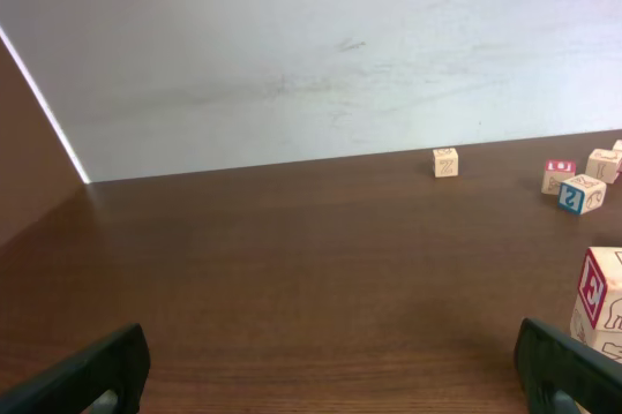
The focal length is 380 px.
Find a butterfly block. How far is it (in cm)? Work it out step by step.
Pixel: (557, 167)
Edges: (556, 193), (561, 160)
Size in pixels = √((561 − 556)² + (193 − 160)²) = 33 px
Actual size ≈ 3.9 cm
Depth = focal length × actual size / size in pixels = 380 × 3.9 / 33 = 44.9 cm
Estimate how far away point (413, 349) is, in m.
0.286
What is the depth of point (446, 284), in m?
0.342
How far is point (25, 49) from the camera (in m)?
0.594
